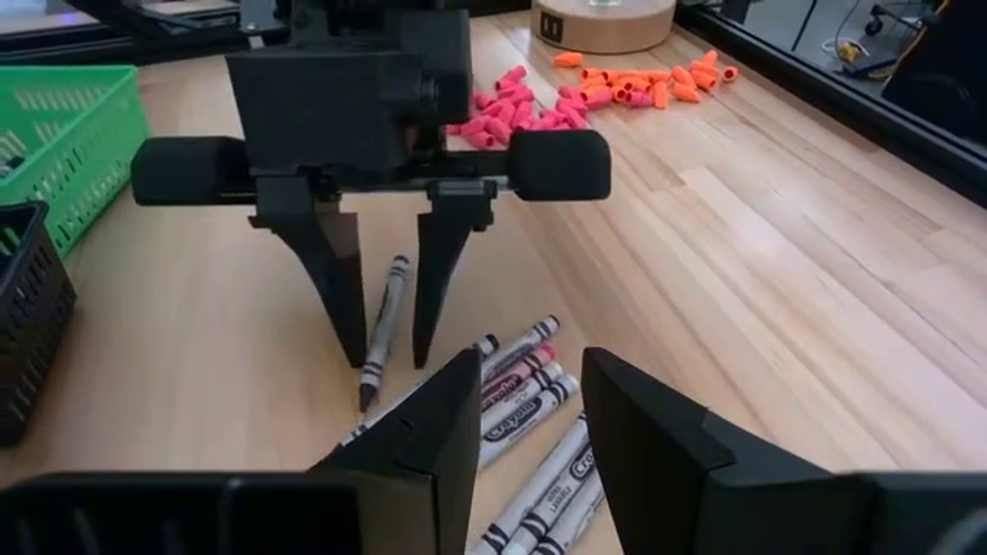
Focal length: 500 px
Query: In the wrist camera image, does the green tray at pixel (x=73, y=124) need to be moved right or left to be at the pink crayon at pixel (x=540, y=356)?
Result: right
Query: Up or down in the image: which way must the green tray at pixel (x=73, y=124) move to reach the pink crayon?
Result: down
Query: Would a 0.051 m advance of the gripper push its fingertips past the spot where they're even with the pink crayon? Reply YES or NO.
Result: NO
